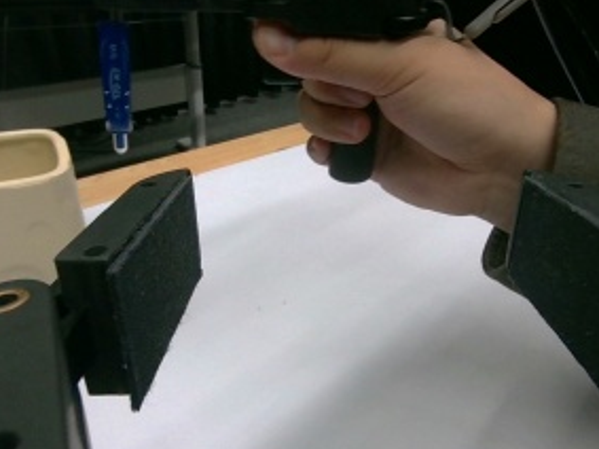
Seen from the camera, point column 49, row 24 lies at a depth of 1839 millimetres.
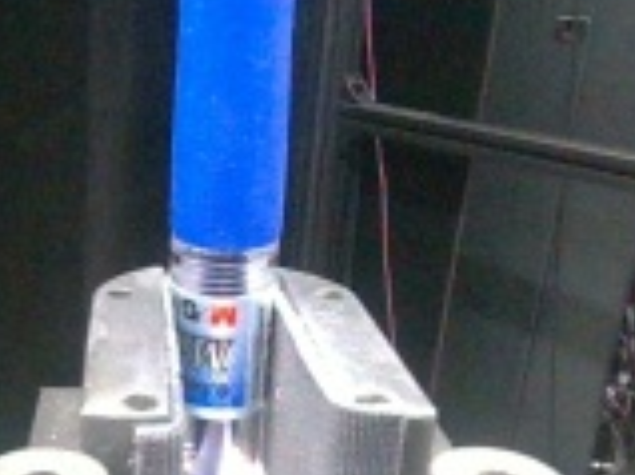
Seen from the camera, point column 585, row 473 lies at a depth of 1541 millimetres.
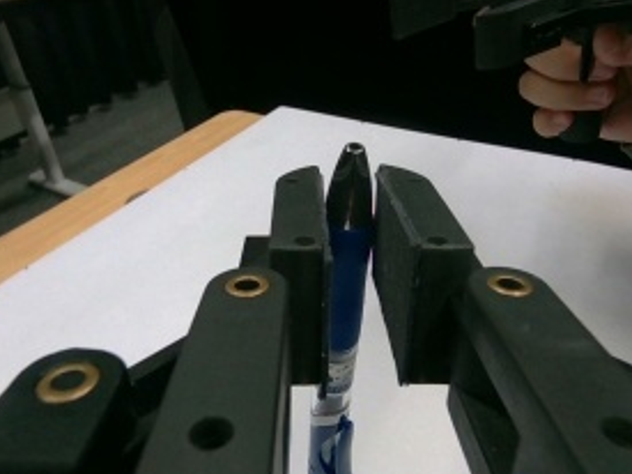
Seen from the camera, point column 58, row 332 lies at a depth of 368 millimetres.
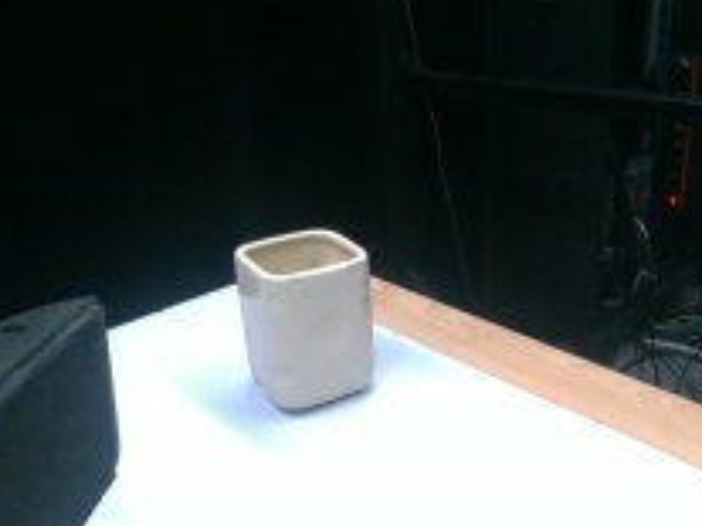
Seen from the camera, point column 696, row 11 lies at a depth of 1934 millimetres.
